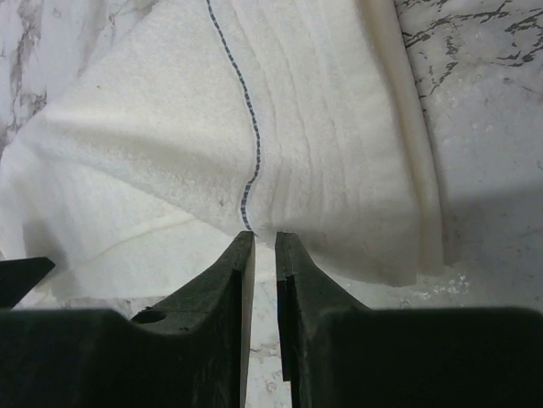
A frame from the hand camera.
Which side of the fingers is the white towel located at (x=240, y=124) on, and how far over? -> That's 13 mm left.
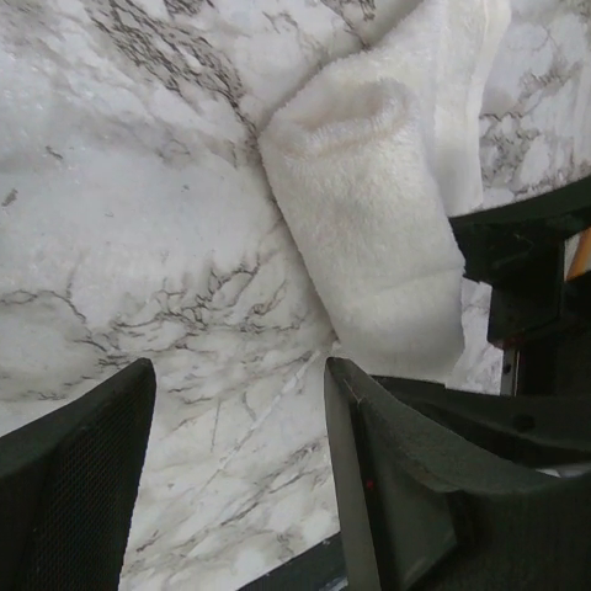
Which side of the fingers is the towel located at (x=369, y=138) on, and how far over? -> That's 49 mm right.
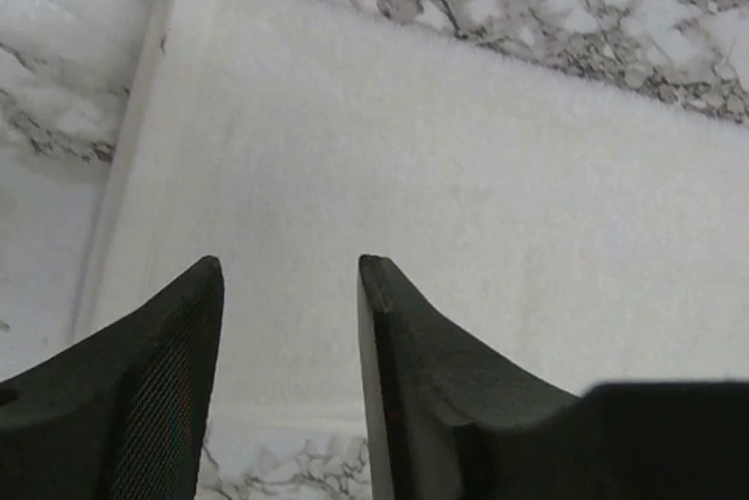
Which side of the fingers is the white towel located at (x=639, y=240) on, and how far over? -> That's 153 mm right.
